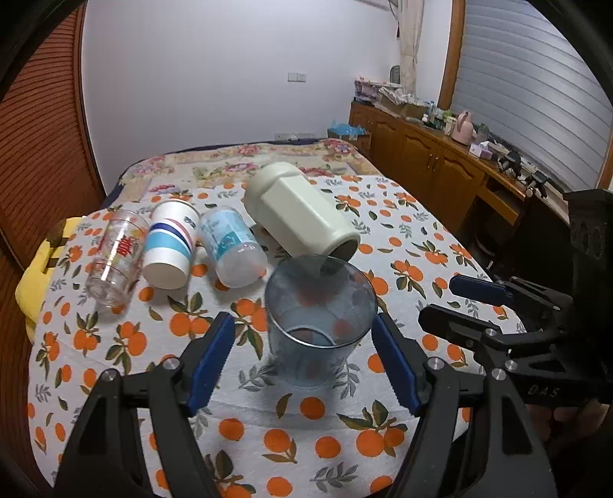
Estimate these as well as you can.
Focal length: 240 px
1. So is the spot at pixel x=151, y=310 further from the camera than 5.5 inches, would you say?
yes
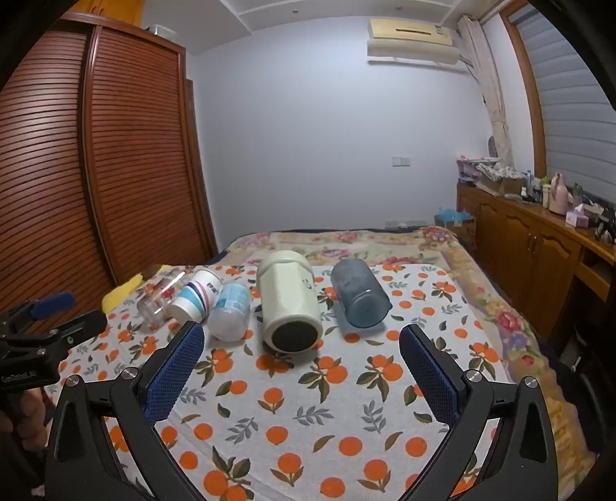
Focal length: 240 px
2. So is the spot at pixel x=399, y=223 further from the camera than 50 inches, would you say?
yes
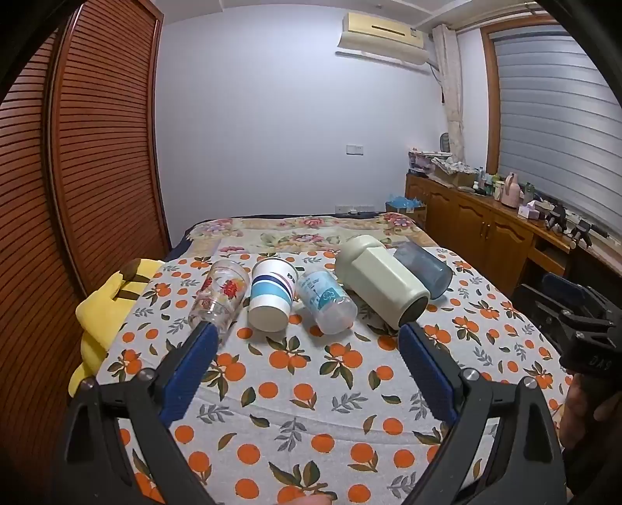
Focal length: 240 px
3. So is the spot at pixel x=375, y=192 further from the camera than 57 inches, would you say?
yes
